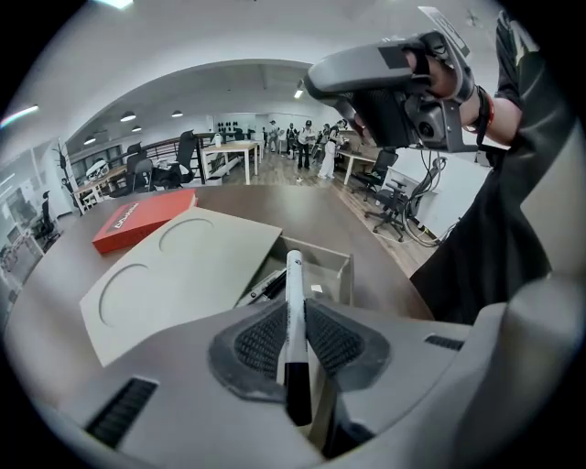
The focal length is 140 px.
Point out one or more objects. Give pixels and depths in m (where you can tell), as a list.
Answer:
- open grey box (344,271): 0.174 m
- dark pen (265,286): 0.150 m
- black cap (298,392)

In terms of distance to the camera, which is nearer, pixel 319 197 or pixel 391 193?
pixel 319 197

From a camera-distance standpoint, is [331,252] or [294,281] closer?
[294,281]

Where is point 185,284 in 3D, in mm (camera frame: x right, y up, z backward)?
(-101, -47, -106)

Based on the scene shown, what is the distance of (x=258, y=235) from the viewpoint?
17.0 centimetres

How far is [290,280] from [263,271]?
0.07 meters

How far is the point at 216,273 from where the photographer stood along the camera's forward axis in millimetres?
121

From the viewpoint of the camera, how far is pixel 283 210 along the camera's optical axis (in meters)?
0.34

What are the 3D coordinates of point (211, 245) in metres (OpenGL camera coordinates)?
(-0.097, -0.014, -0.149)

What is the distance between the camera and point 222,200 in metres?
0.35

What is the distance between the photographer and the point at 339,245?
0.24m

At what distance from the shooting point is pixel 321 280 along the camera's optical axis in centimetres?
17.7

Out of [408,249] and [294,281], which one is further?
[408,249]

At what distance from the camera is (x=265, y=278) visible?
0.16m

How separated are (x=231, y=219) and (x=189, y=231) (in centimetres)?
6.1

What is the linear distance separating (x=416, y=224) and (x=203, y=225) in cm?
299.6

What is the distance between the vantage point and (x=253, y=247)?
0.15 meters
